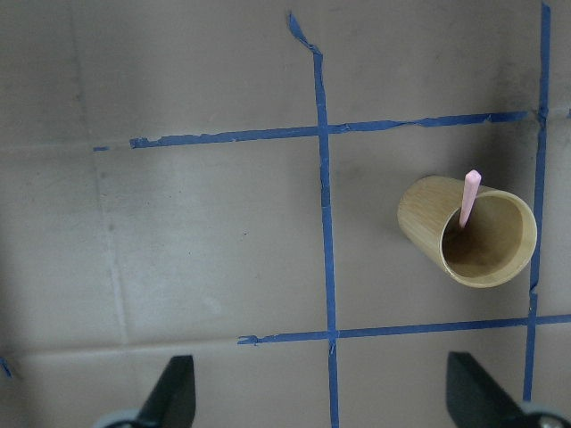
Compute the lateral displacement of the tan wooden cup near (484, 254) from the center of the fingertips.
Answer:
Right 17.4 cm
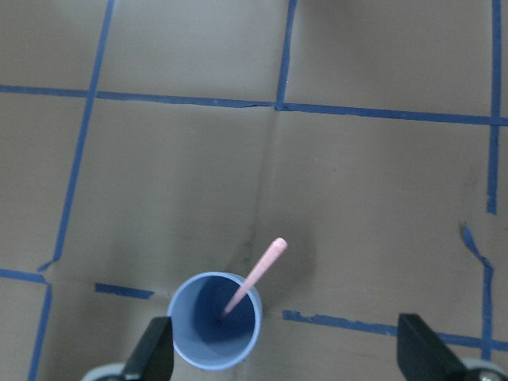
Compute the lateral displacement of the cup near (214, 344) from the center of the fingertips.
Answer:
Left 5.2 cm
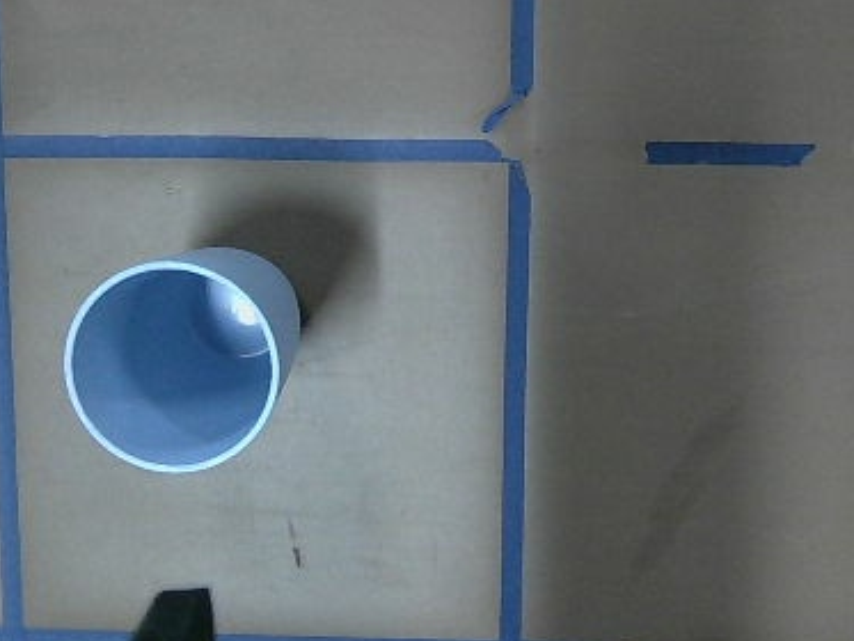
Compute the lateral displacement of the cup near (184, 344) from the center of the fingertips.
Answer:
Left 13.8 cm
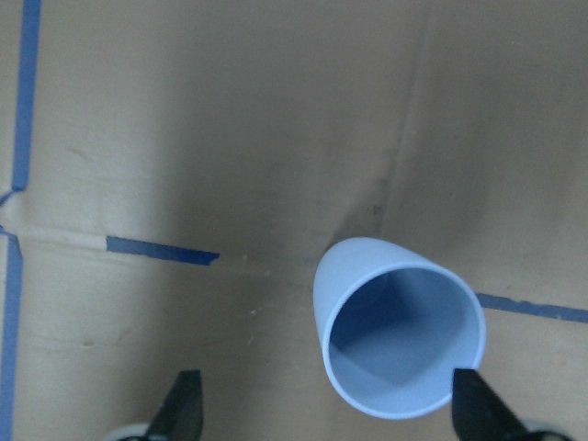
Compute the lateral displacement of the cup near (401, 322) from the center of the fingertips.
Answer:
Right 5.5 cm
